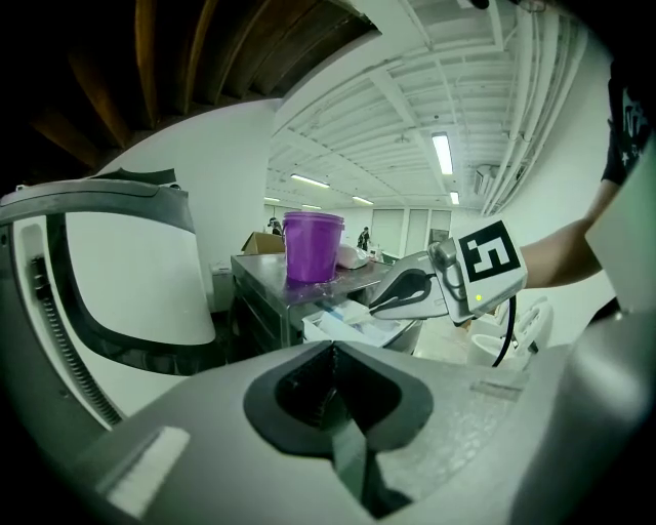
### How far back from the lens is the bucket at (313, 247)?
around 35.7 centimeters

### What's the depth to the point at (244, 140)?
around 117.7 centimeters

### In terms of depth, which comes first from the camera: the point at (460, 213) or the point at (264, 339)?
the point at (264, 339)

